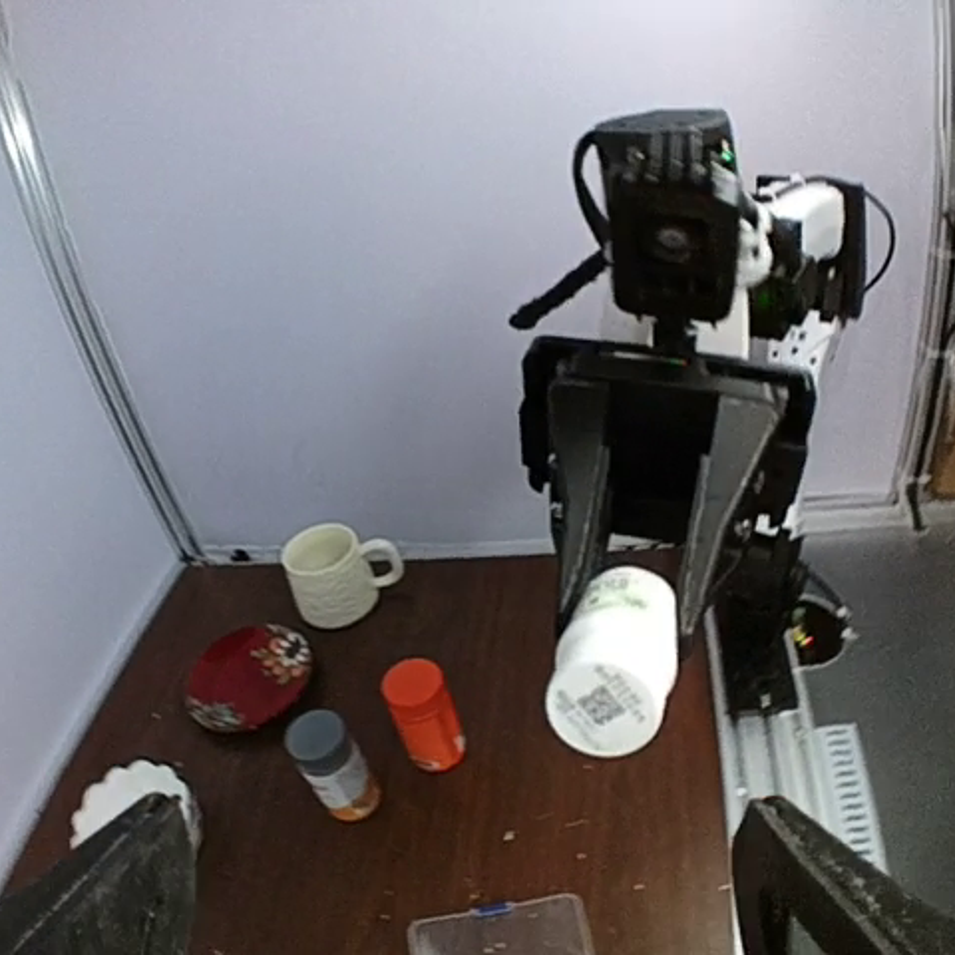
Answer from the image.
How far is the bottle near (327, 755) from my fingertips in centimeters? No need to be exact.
44
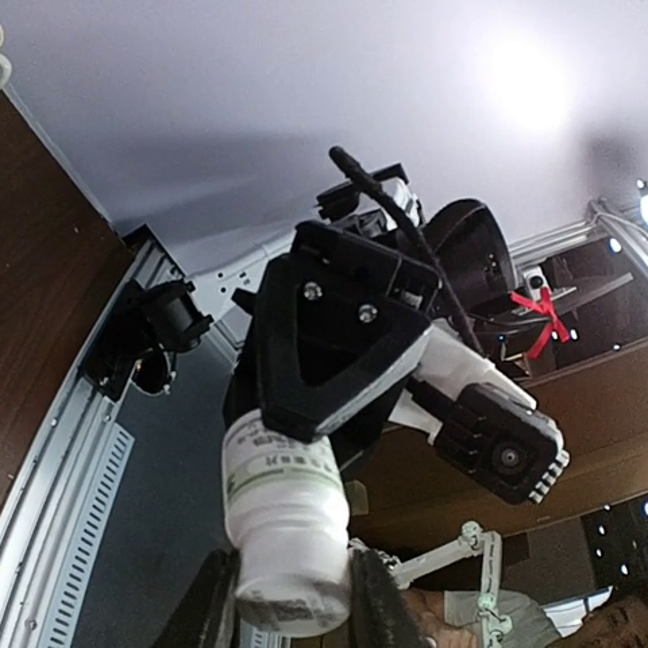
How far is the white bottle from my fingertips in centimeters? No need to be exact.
2
